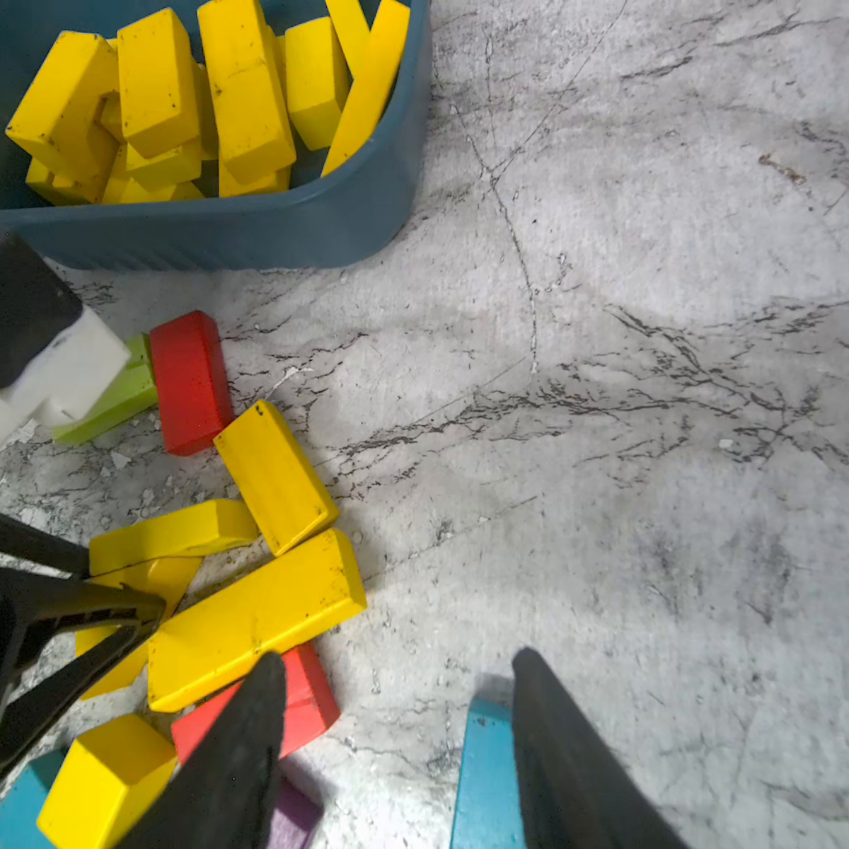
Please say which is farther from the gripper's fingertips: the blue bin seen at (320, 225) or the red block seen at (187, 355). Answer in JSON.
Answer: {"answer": "red block"}
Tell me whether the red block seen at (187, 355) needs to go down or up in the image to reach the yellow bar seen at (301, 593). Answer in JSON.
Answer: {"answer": "down"}
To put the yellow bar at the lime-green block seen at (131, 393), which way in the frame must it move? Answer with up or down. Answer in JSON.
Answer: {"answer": "up"}
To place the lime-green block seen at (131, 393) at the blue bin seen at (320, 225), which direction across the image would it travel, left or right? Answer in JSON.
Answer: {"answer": "right"}
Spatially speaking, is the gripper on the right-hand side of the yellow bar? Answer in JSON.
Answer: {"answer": true}
